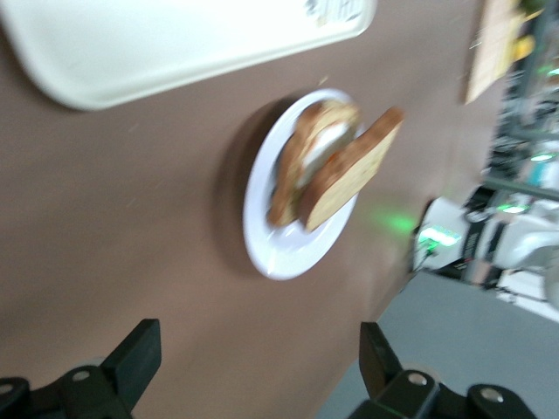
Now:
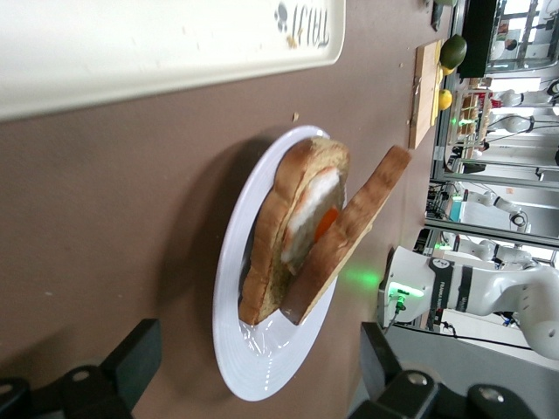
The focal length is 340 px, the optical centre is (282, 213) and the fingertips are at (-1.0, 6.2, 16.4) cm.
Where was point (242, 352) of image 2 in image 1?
[266, 243]
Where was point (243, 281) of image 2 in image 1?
[272, 198]
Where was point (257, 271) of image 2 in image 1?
[279, 192]
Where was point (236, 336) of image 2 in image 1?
[262, 233]
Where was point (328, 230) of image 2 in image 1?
[325, 167]
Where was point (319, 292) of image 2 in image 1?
[315, 207]
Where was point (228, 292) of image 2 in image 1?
[256, 200]
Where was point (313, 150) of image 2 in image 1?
[322, 109]
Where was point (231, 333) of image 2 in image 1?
[258, 227]
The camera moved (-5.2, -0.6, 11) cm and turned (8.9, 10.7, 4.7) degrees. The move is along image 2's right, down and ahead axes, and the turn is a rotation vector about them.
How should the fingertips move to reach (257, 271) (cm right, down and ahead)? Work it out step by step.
In image 1: (279, 192)
Lens distortion: small
With the camera's turn undone = (279, 192) rotated by (-8.9, -10.7, -4.7) degrees = (215, 248)
Disparity in x = 215 - 257 = -42 px
Pixels from centre = 215 - 282 = -67 px
Depth = (focal length · move right - pixels from centre · move ahead) / disparity = (340 · (-5.2) - (-67) · 11) / (-42) = (-1768 - (-737)) / (-42) = -1031 / (-42) = 24.5 cm
Right of the camera = (x - centre x) · depth / focal length = (257 - 282) · 24.5 / 340 = -1.8 cm
Down from the camera = (y - centre y) · depth / focal length = (271 - 213) · 24.5 / 340 = 4.2 cm
Offset = (right, down, depth) - fingertips = (-1.8, 4.2, 24.5) - (-1.0, 6.2, 16.4) = (-0.8, -2.0, 8.1) cm
Would the fingertips close on that exact spot? no
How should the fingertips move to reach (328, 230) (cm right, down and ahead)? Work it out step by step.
In image 1: (325, 167)
Lens distortion: small
With the camera's turn undone = (325, 167) rotated by (-8.9, -10.7, -4.7) degrees = (259, 220)
Disparity in x = 259 - 328 = -69 px
Pixels from centre = 259 - 282 = -23 px
Depth = (focal length · move right - pixels from centre · move ahead) / disparity = (340 · (-5.2) - (-23) · 11) / (-69) = (-1768 - (-253)) / (-69) = -1515 / (-69) = 22.0 cm
Right of the camera = (x - centre x) · depth / focal length = (328 - 282) · 22.0 / 340 = 3.0 cm
Down from the camera = (y - centre y) · depth / focal length = (230 - 213) · 22.0 / 340 = 1.1 cm
Offset = (right, down, depth) - fingertips = (3.0, 1.1, 22.0) - (-1.0, 6.2, 16.4) = (4.0, -5.1, 5.6) cm
Would the fingertips close on that exact spot? no
